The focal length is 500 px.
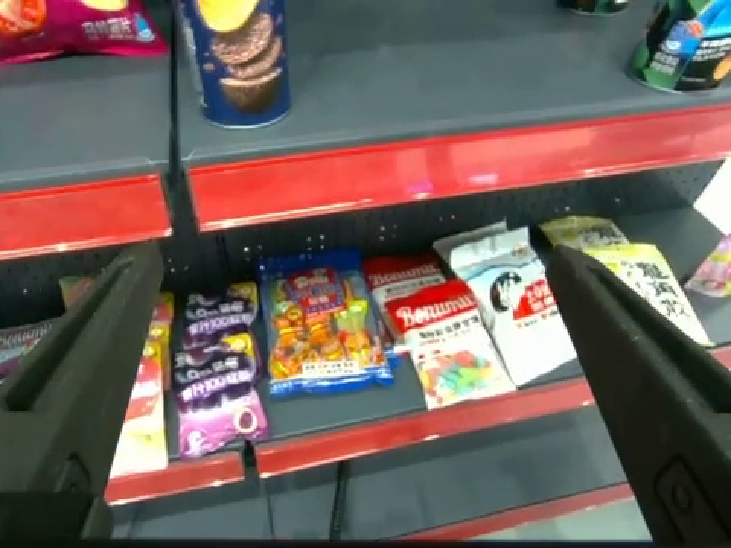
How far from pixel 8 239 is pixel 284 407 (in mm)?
412

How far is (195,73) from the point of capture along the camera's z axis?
1.075 feet

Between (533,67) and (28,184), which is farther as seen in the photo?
(533,67)

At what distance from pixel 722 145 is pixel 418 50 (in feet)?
0.80

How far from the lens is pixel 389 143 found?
0.33 meters

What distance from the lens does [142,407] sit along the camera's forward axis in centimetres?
60.5

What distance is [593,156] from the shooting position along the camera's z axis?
0.38 meters

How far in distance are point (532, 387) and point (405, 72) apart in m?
0.47

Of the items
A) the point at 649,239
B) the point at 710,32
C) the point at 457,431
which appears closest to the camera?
the point at 710,32

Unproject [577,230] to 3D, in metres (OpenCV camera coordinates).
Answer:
(0.365, -0.074, 0.898)

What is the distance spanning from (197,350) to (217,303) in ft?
0.27

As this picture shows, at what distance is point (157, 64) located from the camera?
412 millimetres

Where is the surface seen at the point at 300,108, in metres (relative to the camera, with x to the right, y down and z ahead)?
(-0.046, -0.118, 0.357)

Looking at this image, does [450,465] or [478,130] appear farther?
[450,465]

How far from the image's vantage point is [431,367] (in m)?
0.68

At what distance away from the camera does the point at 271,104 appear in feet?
1.10

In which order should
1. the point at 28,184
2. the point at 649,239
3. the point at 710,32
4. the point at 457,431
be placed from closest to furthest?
the point at 28,184
the point at 710,32
the point at 457,431
the point at 649,239

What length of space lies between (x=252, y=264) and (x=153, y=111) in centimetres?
43.5

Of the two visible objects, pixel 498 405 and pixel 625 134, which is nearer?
pixel 625 134

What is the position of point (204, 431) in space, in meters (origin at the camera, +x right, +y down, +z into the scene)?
(-0.196, 0.194, 0.598)

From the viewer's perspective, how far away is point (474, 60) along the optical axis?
0.43 metres

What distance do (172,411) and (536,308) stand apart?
1.718 ft

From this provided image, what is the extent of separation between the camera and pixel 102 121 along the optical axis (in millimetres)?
344
